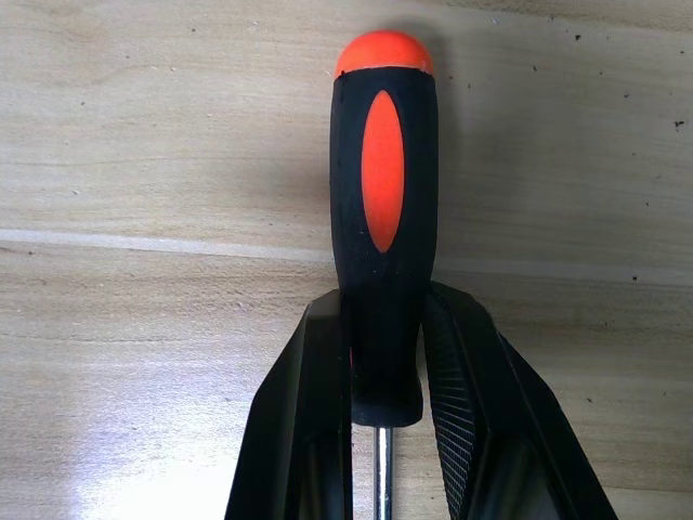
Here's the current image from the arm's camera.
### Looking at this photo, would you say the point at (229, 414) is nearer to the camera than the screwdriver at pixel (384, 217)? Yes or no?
no

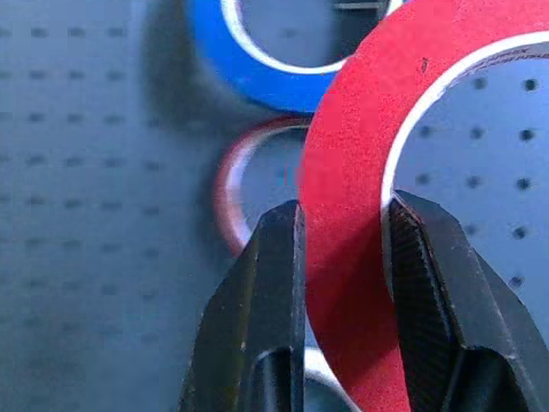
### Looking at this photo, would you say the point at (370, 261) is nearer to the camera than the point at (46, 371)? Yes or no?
yes

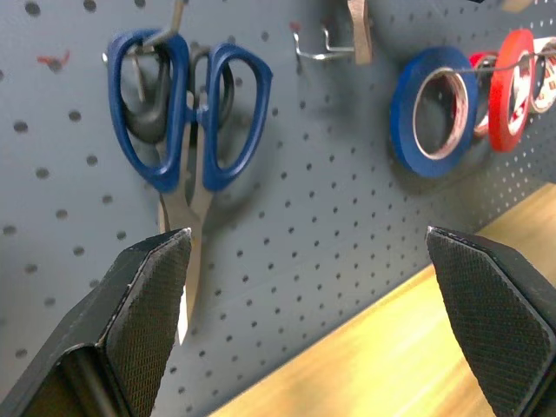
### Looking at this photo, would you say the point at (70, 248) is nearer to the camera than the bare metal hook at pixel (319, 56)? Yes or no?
yes

